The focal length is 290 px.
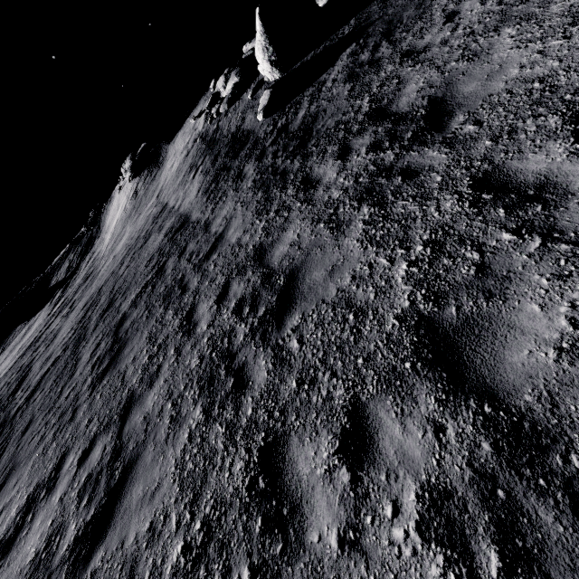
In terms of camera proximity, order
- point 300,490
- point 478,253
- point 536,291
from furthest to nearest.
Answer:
1. point 478,253
2. point 300,490
3. point 536,291

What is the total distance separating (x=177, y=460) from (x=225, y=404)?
3.27 ft

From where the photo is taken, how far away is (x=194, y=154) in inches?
634

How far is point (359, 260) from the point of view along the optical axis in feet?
13.6

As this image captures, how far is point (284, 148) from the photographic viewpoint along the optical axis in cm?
887

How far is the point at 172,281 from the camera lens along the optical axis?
845 centimetres

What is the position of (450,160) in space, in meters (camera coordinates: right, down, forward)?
(2.32, -1.86, 4.18)

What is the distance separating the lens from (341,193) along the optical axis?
18.1ft

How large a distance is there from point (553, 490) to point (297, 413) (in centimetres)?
216

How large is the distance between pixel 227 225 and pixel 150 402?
4.95 m

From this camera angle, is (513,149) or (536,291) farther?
(513,149)

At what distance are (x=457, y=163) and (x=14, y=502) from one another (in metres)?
11.0

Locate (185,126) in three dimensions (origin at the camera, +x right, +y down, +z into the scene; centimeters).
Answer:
(-793, -1251, 2217)

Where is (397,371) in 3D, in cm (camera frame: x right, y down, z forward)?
(107, 81, 287)

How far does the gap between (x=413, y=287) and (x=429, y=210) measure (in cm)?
125

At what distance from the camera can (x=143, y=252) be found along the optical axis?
484 inches

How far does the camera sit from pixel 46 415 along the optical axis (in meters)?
8.37

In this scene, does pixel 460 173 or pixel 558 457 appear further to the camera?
pixel 460 173

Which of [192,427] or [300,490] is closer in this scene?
[300,490]

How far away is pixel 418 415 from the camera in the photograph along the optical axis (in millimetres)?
2531

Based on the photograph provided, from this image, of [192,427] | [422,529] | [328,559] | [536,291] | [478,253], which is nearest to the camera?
[422,529]

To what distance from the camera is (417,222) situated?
152 inches

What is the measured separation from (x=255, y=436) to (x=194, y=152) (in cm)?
1671
